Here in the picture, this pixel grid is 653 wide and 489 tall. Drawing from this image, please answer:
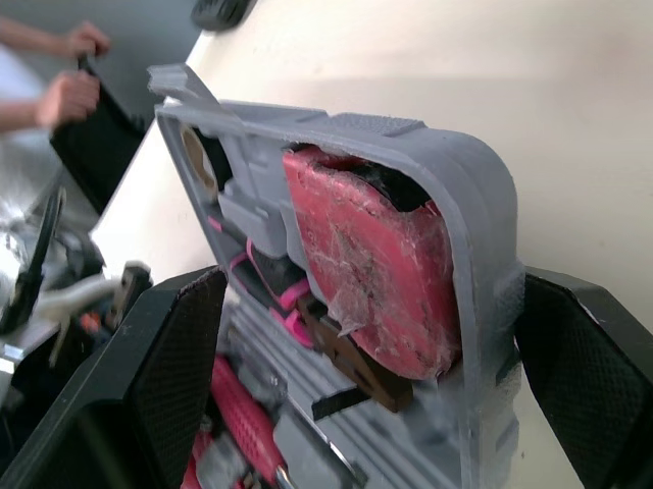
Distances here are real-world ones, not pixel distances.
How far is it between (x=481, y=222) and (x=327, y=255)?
2.08 inches

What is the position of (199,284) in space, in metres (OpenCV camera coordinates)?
(-0.027, 0.008, 0.083)

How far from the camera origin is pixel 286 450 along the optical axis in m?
0.19

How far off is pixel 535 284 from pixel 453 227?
0.03m

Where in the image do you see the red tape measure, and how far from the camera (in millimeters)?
[378,256], 85 millimeters

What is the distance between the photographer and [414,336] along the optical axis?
90mm

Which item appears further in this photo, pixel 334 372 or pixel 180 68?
pixel 334 372

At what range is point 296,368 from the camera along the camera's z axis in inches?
7.99

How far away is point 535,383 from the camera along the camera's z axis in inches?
3.20

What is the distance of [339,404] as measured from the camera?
15.4 centimetres

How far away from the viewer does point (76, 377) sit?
0.195 ft

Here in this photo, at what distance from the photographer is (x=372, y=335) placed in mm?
111

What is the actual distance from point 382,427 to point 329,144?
0.12 metres

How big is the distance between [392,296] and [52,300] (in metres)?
0.24

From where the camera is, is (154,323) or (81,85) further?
(81,85)

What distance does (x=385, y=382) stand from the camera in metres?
0.13

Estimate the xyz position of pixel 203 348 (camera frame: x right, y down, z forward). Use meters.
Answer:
(-0.026, 0.021, 0.082)

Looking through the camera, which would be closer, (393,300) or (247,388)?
(393,300)
